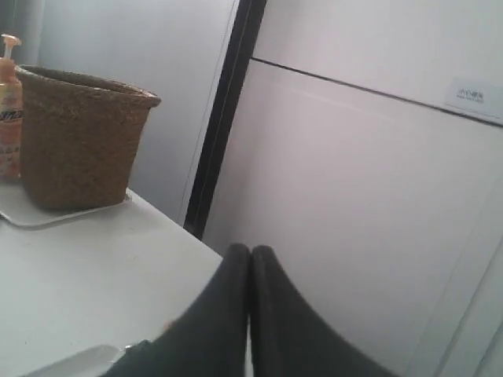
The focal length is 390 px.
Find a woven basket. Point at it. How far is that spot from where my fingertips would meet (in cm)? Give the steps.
Where the fingertips would meet: at (248, 274), depth ≈ 12.0 cm
Woven basket: at (78, 141), depth ≈ 64.4 cm
Forward = object depth − fingertip depth = 64.4 − 12.0 = 52.4 cm
Right of the fingertips ≈ -28.3 cm
Down from the fingertips ≈ -8.2 cm
Total distance = √(forward² + right² + down²) = √(52.4² + (-28.3)² + (-8.2)²) = 60.1 cm
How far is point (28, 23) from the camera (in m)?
1.612
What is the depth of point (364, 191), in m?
0.894
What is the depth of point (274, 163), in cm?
107.0
